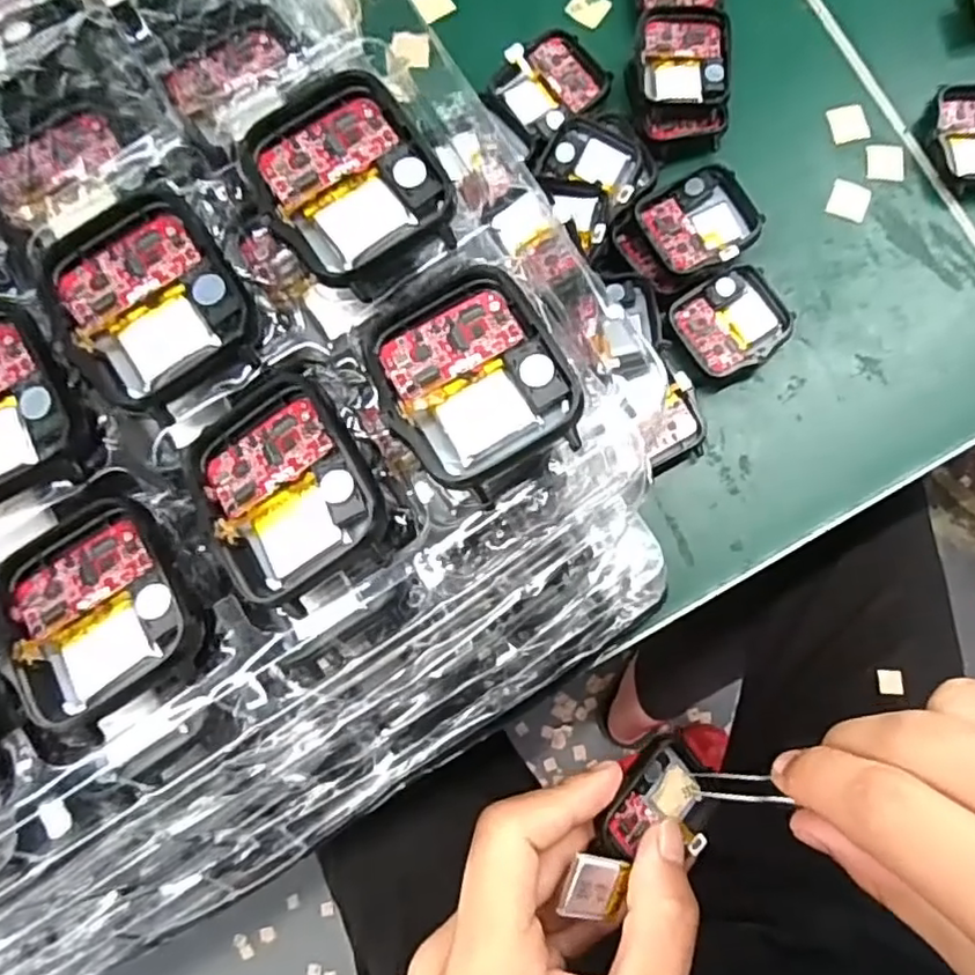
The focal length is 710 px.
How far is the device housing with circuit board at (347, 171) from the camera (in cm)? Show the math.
Endpoints: (284, 105), (404, 272)
Real size ≈ 4.6 cm
Apparent size = sqrt((404 - 284)^2 + (272 - 105)^2) = 206 px
Depth = focal length * real size / apparent size = 710 * 4.6 / 206 = 15.9 cm
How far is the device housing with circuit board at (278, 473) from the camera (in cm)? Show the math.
Endpoints: (240, 400), (340, 563)
Real size ≈ 4.2 cm
Apparent size = sqrt((340 - 240)^2 + (563 - 400)^2) = 191 px
Depth = focal length * real size / apparent size = 710 * 4.2 / 191 = 15.6 cm
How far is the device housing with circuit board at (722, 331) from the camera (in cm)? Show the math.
Endpoints: (687, 354), (776, 294)
Real size ≈ 4.3 cm
Apparent size = sqrt((776 - 687)^2 + (354 - 294)^2) = 107 px
Depth = focal length * real size / apparent size = 710 * 4.3 / 107 = 28.5 cm
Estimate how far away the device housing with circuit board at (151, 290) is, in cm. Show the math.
Endpoints: (89, 221), (198, 386)
Real size ≈ 4.4 cm
Apparent size = sqrt((198 - 89)^2 + (386 - 221)^2) = 198 px
Depth = focal length * real size / apparent size = 710 * 4.4 / 198 = 15.8 cm
